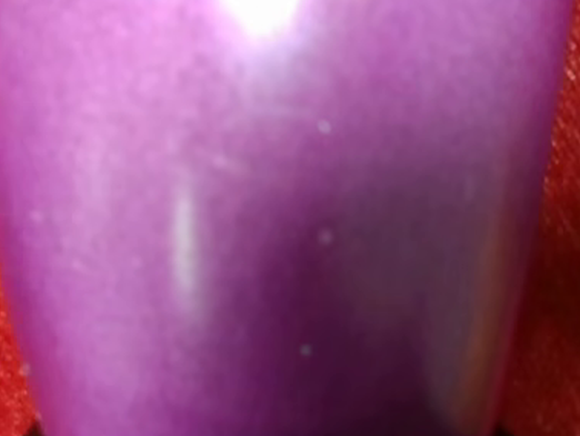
The point at (243, 169) closer than 0.04 meters to the lens?
Answer: nope
Estimate the camera's range to the point at (264, 74). In meters, please.
Answer: 0.06 meters
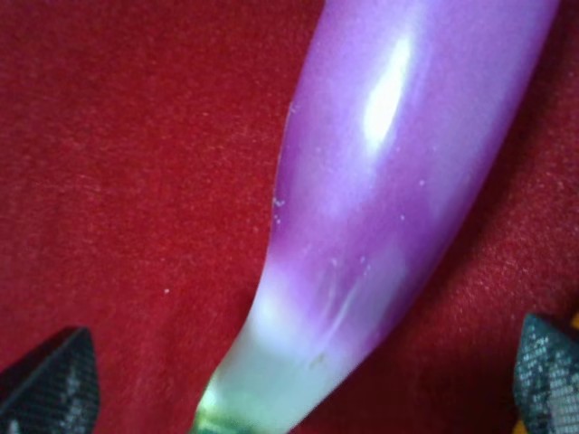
The point at (401, 130) closer than 0.2 meters to the lens?
Answer: yep
Estimate the camera's range to the point at (316, 230). In meters, please.
Answer: 0.13 meters
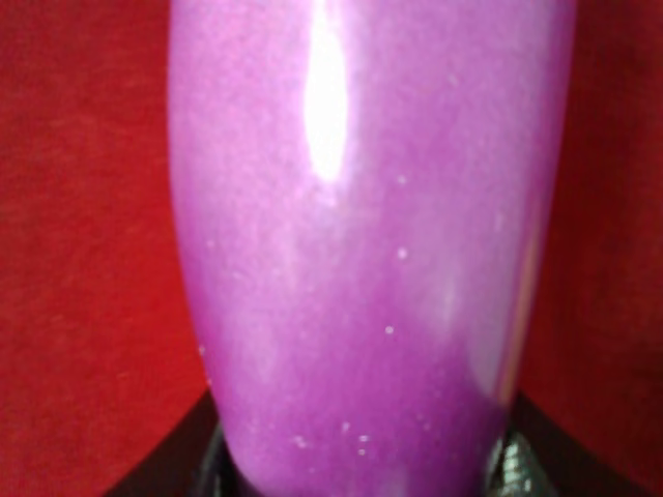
The point at (85, 366) closer than 0.3 meters to the lens?
Answer: yep
Estimate the camera's range to the point at (346, 300). In meters, please.
Answer: 0.06 meters
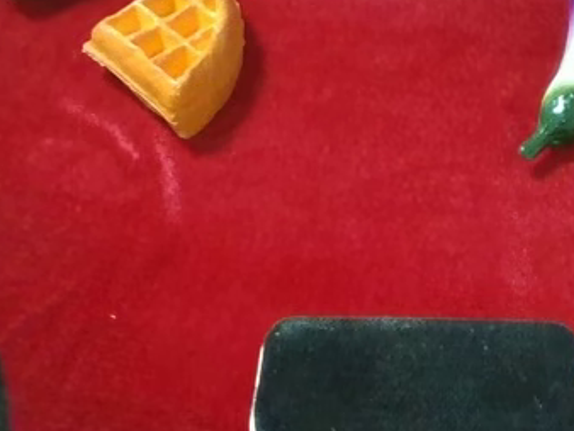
The point at (384, 61) closer than 0.3 meters to the lens?
Answer: nope
Estimate the camera's range to the point at (545, 39). In meters, please.
Answer: 0.55 meters
